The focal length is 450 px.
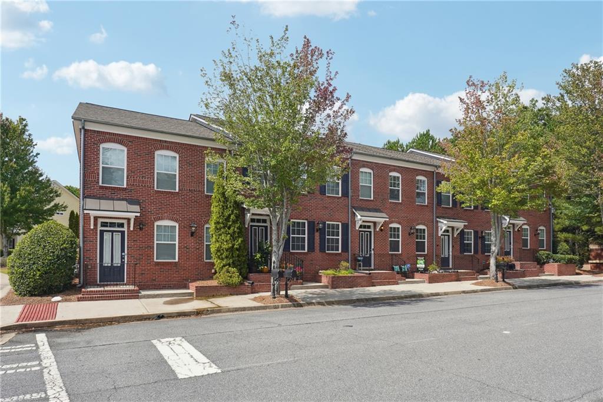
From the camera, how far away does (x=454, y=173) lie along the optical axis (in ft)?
71.4

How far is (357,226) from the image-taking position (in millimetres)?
21875

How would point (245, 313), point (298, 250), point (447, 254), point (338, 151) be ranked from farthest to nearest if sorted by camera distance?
1. point (447, 254)
2. point (298, 250)
3. point (338, 151)
4. point (245, 313)

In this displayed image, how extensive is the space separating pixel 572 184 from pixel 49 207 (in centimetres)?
3714

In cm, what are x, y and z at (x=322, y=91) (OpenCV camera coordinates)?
(73, -374, 1529)

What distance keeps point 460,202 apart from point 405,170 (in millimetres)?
4914

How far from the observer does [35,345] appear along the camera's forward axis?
8.98 m

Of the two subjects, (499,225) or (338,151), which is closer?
(338,151)

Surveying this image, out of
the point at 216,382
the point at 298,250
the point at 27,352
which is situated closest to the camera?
the point at 216,382

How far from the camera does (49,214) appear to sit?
3114 cm

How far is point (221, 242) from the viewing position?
16.9 meters

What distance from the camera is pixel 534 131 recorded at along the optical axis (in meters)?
24.6

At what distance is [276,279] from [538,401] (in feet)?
34.9

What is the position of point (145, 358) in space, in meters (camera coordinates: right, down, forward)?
(-2.70, 2.73, 7.77)

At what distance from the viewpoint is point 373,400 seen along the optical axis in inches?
224

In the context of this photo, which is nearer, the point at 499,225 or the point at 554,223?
the point at 499,225

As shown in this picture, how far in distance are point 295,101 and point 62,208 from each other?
25605mm

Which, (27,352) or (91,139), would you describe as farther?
(91,139)

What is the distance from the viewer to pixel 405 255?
23594 mm

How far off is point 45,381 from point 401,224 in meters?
19.4

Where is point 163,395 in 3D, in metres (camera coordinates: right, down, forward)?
(-1.80, 2.55, 5.88)

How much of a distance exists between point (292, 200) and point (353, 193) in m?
7.18

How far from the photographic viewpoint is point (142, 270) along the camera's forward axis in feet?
55.1
